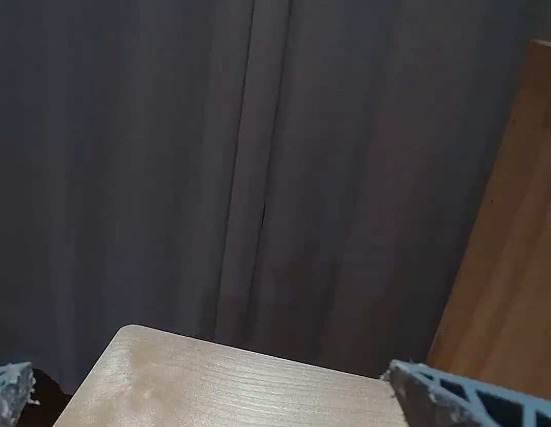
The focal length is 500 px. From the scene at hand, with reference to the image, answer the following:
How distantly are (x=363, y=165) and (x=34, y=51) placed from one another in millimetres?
762

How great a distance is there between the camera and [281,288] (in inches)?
46.88

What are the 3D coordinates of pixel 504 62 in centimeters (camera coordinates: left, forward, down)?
(-44.4, 96.8, -29.0)

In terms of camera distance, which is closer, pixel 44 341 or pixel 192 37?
pixel 192 37

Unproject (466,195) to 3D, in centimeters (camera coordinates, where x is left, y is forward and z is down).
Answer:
(-40.4, 106.9, -4.0)

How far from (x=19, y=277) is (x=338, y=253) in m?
0.857

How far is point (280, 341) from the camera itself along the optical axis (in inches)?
49.20

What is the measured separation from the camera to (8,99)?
108.9cm

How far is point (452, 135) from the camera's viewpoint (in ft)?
3.377

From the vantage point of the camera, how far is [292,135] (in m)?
1.057

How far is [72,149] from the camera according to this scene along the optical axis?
3.669 feet

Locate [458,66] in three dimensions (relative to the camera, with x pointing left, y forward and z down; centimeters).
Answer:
(-35.8, 98.1, -28.4)

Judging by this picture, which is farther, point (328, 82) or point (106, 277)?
point (106, 277)

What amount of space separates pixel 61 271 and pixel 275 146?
0.652m

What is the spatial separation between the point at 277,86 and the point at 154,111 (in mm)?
271

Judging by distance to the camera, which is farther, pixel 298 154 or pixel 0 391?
pixel 298 154

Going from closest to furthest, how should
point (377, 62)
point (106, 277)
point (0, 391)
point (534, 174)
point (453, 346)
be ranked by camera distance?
point (0, 391), point (534, 174), point (453, 346), point (377, 62), point (106, 277)

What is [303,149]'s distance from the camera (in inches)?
42.01

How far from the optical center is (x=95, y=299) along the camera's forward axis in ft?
4.188

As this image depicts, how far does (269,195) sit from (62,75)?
0.532 metres

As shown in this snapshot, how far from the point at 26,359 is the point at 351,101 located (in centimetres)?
118.9

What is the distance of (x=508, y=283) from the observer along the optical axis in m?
0.412

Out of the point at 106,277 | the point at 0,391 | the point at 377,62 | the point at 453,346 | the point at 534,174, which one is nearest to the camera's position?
the point at 0,391
